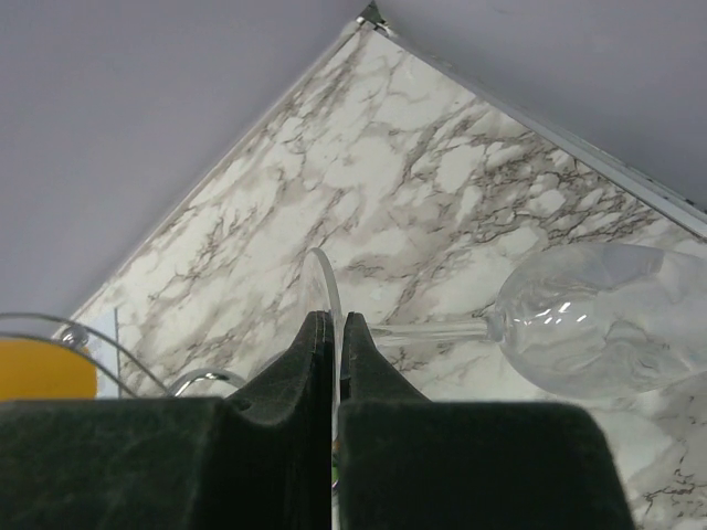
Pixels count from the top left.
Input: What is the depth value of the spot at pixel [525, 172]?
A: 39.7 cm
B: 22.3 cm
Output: A
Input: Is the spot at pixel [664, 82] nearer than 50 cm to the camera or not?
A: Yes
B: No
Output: A
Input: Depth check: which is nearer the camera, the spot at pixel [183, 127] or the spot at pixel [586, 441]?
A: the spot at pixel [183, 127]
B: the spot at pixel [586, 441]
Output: B
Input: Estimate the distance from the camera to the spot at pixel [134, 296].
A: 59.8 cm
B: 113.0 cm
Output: A
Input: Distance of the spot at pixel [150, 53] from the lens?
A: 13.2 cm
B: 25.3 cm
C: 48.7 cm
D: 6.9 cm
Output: C
